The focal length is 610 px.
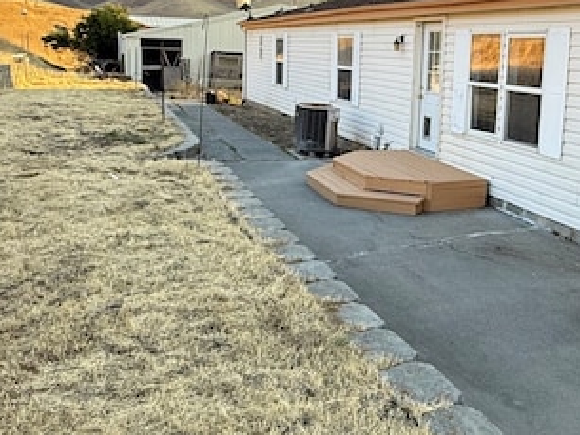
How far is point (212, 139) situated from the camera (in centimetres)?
1155

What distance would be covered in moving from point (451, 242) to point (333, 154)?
4712mm

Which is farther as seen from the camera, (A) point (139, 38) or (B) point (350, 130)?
(A) point (139, 38)

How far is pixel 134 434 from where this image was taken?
2.70 m

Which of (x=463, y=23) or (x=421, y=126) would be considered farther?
(x=421, y=126)

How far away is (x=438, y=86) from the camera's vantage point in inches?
323

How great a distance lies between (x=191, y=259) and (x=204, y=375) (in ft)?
5.90

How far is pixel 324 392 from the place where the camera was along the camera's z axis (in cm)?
299

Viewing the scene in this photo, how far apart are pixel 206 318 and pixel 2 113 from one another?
1220cm

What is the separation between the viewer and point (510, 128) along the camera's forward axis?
6.50m

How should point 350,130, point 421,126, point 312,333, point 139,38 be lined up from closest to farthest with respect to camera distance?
point 312,333 → point 421,126 → point 350,130 → point 139,38

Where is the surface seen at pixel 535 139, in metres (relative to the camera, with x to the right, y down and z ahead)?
(2.61, -0.83, 6.13)

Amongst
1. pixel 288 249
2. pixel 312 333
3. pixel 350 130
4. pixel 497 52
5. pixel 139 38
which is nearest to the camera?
pixel 312 333

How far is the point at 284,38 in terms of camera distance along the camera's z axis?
14.7 meters

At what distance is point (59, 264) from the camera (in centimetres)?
481

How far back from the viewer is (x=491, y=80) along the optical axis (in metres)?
6.75

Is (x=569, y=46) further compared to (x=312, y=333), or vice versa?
(x=569, y=46)

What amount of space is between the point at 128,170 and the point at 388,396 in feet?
20.1

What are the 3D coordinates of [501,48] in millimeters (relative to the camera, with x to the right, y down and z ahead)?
(2423, -1939, 6548)

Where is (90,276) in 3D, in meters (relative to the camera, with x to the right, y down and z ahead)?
(-1.37, 0.39, 4.55)

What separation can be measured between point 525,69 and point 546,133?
843 millimetres

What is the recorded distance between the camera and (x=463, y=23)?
23.6ft

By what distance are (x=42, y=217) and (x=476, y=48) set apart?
5067 millimetres
